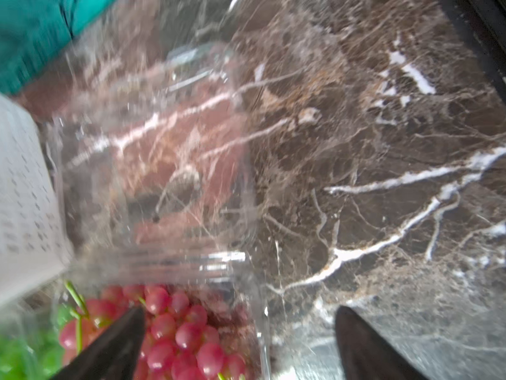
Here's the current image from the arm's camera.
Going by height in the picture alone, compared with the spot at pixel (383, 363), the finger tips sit higher.
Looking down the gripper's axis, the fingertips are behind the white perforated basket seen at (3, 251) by 6.9 cm.
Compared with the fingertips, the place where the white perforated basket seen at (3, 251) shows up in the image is higher.
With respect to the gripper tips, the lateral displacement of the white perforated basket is 18.9 cm left.
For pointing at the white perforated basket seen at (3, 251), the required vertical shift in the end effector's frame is down.
